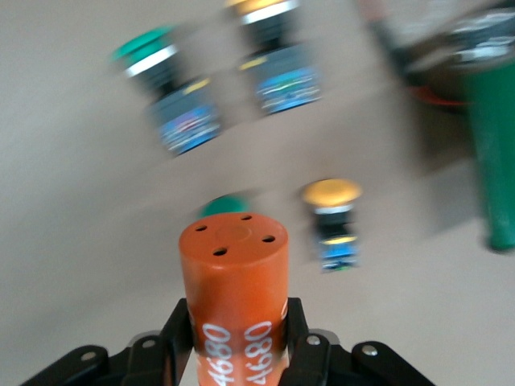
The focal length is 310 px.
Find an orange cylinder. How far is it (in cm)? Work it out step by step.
Location: (233, 252)
Opposite edges: (187, 299), (286, 299)
Size in pixels = 286 - 187 = 99 px
Real size ≈ 4.0 cm
Distance from the camera = focal length · real size / size in pixels = 310 · 4.0 / 99 = 12.5 cm
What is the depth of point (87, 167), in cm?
24.6
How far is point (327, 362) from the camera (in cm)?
10.3
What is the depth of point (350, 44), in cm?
23.3
